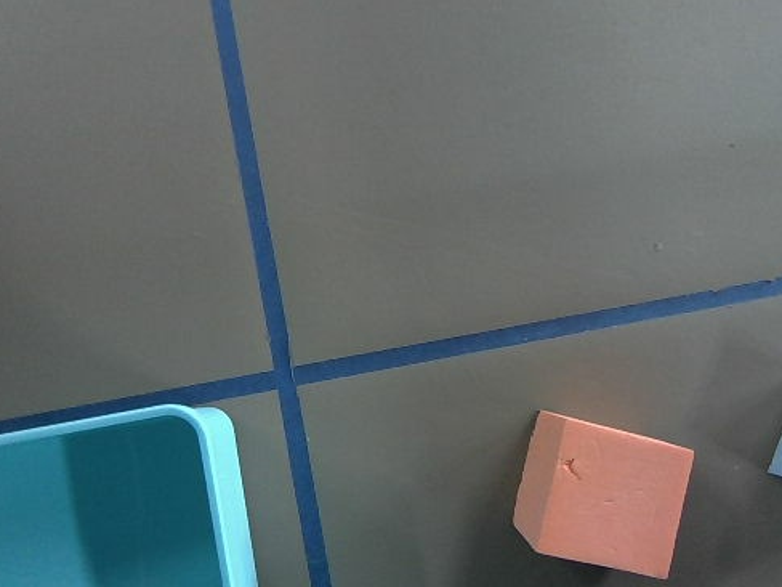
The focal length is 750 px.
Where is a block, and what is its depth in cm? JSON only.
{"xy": [601, 493], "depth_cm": 33.5}
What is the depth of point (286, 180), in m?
0.382
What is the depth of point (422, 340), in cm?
38.7
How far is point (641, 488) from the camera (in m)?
0.337
